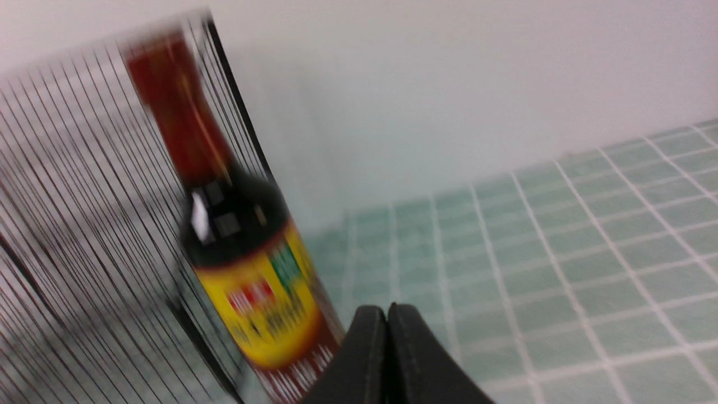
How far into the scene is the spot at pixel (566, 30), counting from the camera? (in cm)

50.0cm

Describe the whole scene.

A dark bottle with a reddish top and a yellow and red label is on the left, next to a rack of thin parallel wires with dark bars. Behind it are a plain pale wall and a grey-green surface marked with a grid of white lines. The dark tip of a gripper pokes up from the bottom edge, and the view is tilted and a little blurry.

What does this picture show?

A dark bottle with a reddish top and a yellow label stands beside a rack of thin metal wires, with a dark gripper at the bottom of the view.

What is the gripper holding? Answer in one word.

Nothing

